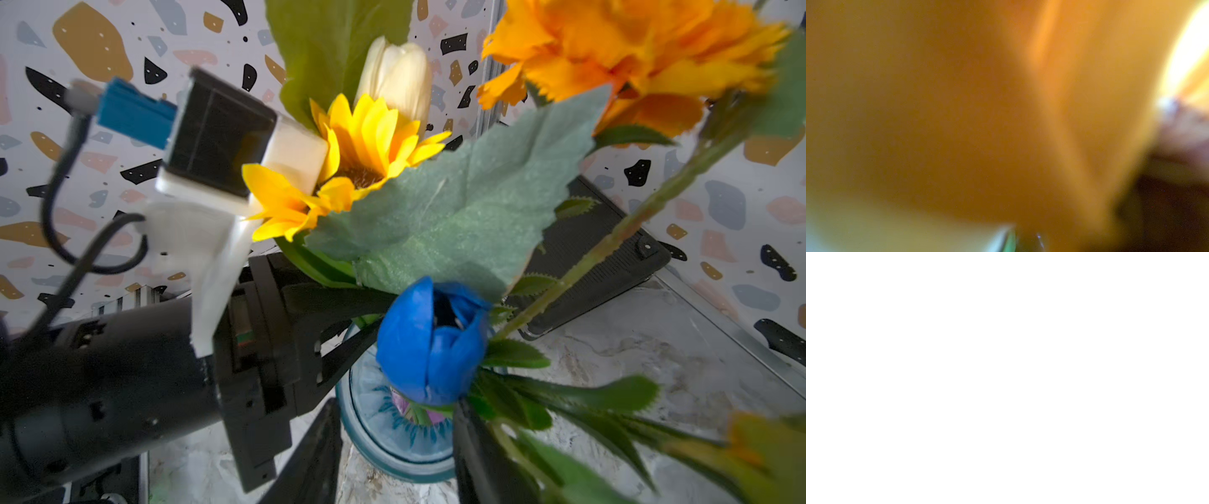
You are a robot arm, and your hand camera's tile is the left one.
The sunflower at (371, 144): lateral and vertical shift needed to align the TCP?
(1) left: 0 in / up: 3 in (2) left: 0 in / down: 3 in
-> 1
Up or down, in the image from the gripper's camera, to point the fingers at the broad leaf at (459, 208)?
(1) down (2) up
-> 2
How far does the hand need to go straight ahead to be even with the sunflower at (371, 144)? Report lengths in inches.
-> 2 in.
